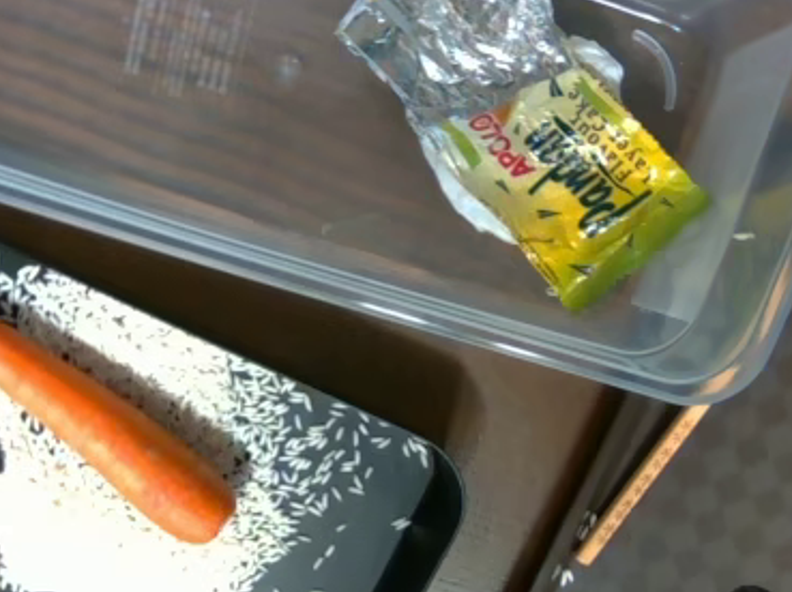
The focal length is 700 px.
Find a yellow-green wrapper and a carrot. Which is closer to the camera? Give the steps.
Yellow-green wrapper: at (559, 161), depth ≈ 23.2 cm
Carrot: at (155, 468), depth ≈ 26.1 cm
Depths: 23.2 < 26.1
Closer: yellow-green wrapper
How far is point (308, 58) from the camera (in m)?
0.258
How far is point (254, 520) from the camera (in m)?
0.291
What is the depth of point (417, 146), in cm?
26.3
